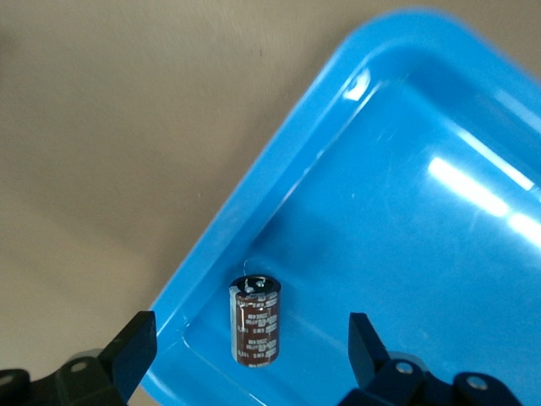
Tell me how far into the scene the dark brown electrolytic capacitor near (x=256, y=330) sits, measured from the camera. Measure in centimeters. Format: JSON
=> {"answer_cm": 18.3}
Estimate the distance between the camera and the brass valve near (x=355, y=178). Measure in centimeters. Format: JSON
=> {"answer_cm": null}
